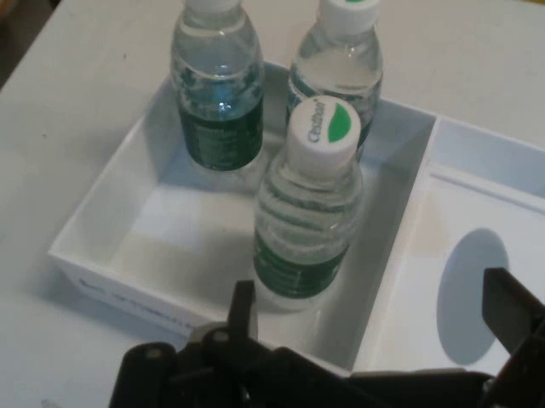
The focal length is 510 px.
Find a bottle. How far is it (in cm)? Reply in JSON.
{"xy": [309, 193], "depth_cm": 25.1}
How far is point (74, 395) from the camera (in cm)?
34.8
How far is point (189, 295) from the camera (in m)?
0.384
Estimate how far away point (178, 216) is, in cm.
41.5
